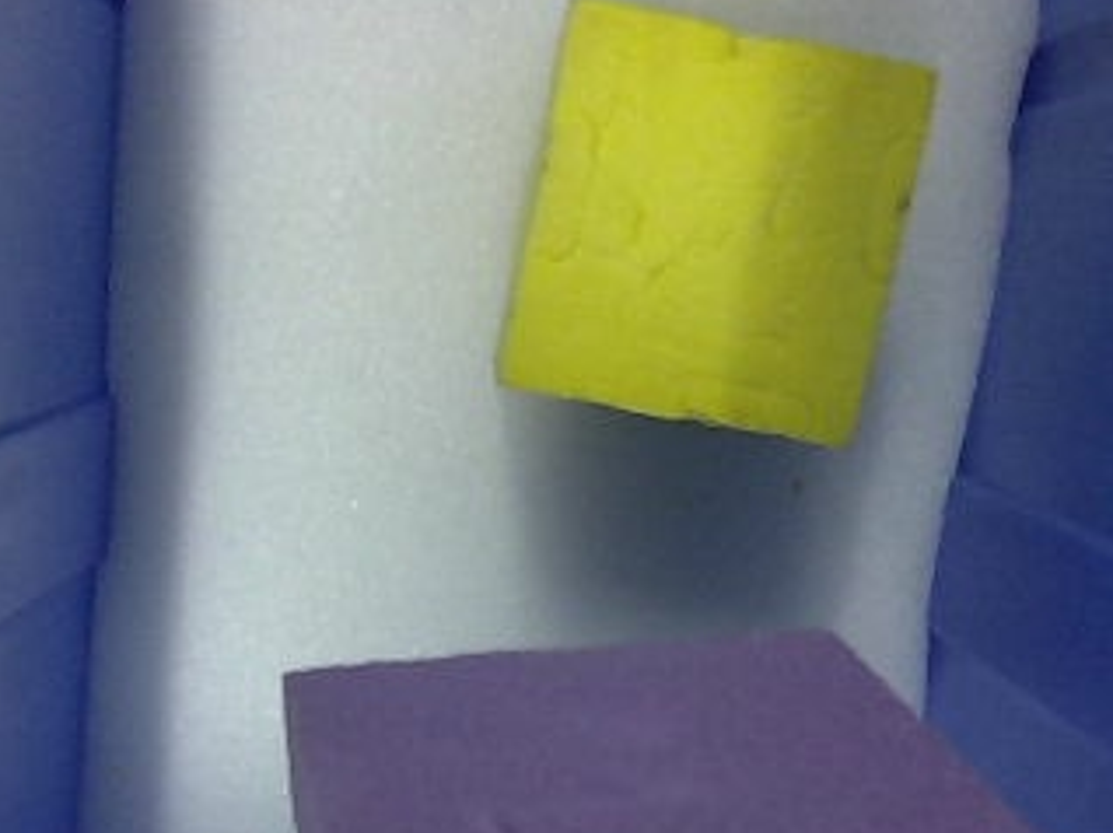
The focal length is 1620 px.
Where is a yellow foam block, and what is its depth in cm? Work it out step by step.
Location: (708, 264)
Edge pixels: (678, 417), (755, 36)
Apparent size = √((755 - 678)² + (417 - 36)²) = 389 px
Physical size ≈ 6.0 cm
Depth = focal length · physical size / apparent size = 1620 · 6.0 / 389 = 25.0 cm
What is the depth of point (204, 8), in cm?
30.3
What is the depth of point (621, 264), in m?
0.258
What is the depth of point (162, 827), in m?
0.336
